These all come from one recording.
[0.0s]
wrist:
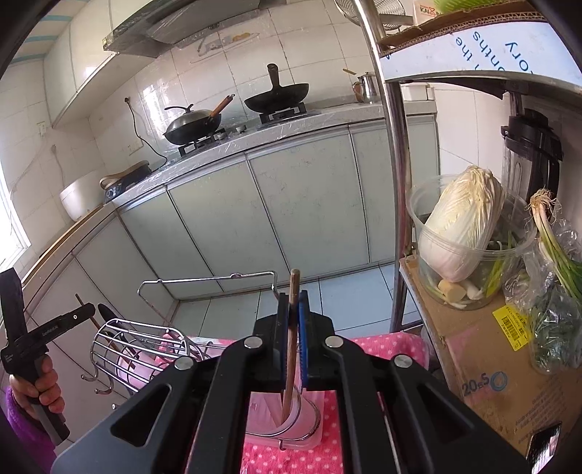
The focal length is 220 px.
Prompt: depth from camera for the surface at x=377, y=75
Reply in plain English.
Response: Around 26.9 centimeters.

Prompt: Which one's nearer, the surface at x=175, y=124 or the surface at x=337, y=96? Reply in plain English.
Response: It's the surface at x=175, y=124.

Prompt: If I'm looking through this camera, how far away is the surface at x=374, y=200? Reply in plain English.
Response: I'd estimate 87.9 centimeters.

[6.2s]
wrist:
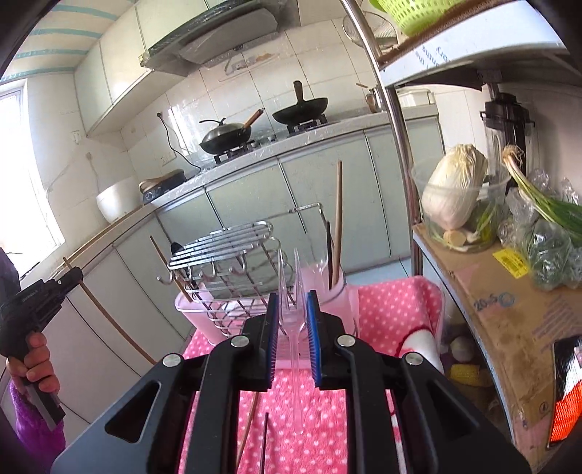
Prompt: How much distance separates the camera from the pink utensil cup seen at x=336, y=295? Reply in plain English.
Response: 23.1 centimeters or so.

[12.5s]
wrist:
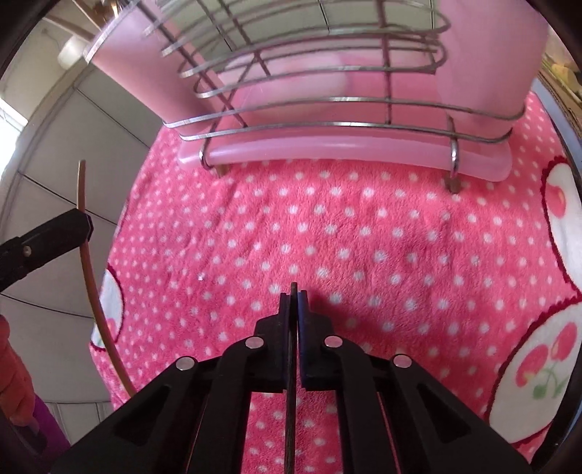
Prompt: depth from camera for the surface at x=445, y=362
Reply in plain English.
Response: Roughly 9.2 centimeters.

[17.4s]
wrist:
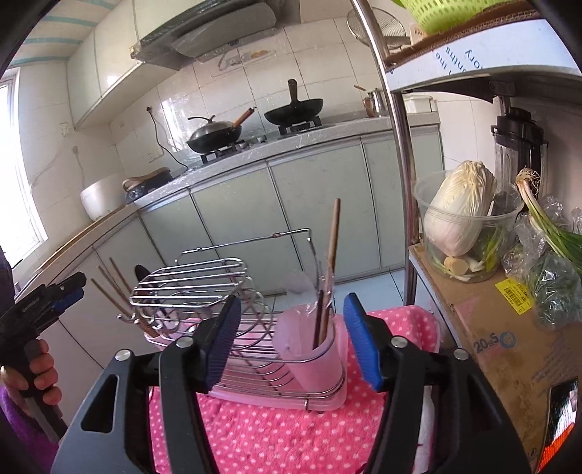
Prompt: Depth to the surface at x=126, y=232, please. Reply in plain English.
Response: It's roughly 90.8 centimeters from the lens.

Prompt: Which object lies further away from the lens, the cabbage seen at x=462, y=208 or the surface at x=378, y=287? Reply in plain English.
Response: The farther one is the surface at x=378, y=287.

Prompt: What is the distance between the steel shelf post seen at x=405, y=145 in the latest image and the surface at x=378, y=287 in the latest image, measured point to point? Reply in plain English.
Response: About 85.0 centimeters.

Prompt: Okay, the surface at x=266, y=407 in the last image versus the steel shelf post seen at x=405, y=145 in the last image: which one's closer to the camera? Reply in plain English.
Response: The surface at x=266, y=407 in the last image is closest.

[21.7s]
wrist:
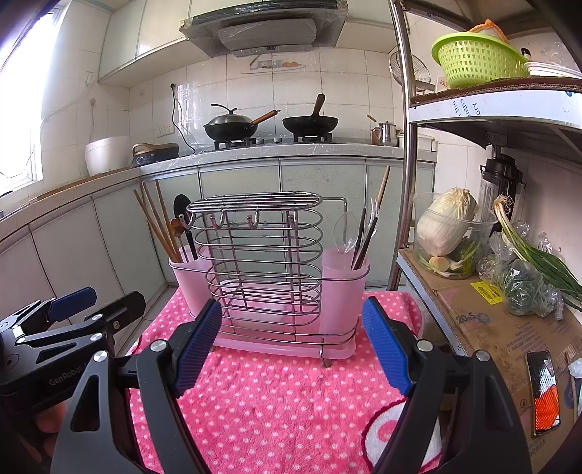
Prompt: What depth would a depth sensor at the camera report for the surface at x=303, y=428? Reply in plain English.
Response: 20.6 centimeters.

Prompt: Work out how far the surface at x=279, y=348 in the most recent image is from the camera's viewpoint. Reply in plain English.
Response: About 29.9 centimeters.

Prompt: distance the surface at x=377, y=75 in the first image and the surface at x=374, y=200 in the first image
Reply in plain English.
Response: I get 65.1 centimeters.

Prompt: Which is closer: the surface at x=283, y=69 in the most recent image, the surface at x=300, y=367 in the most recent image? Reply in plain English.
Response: I'd say the surface at x=300, y=367 in the most recent image.

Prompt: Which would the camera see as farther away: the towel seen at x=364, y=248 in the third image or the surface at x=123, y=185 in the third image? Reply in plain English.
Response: The surface at x=123, y=185 in the third image is the farther one.

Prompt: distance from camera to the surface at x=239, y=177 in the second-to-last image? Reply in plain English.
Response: 91.0 centimeters, roughly.

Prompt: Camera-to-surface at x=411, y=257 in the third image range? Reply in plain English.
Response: Approximately 11.9 centimeters.

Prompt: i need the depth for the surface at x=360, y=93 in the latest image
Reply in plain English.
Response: Looks like 125.5 centimeters.

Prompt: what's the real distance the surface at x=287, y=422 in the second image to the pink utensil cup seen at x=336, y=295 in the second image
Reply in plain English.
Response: Estimated: 21.4 centimeters.

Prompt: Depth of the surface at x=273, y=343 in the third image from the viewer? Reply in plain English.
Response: Looks like 8.2 centimeters.

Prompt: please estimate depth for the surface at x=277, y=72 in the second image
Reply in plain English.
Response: Its depth is about 117.0 centimeters.

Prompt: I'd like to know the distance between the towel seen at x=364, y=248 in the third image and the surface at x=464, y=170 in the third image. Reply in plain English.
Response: Close to 7.9 centimeters.

